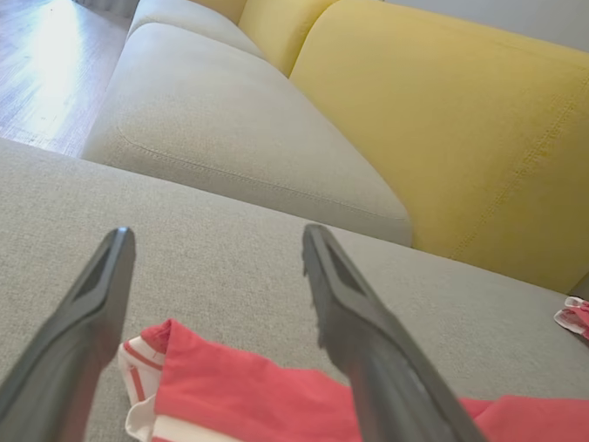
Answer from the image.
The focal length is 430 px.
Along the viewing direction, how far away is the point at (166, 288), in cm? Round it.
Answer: About 28 centimetres from the camera.
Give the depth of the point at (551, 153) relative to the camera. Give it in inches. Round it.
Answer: That's 28 inches.
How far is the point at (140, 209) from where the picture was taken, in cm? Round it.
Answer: 36 centimetres.
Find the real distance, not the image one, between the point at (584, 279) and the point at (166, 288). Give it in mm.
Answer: They're about 872 millimetres apart.
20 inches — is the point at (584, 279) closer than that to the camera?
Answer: nope
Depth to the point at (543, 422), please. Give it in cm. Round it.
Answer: Maybe 32 centimetres.
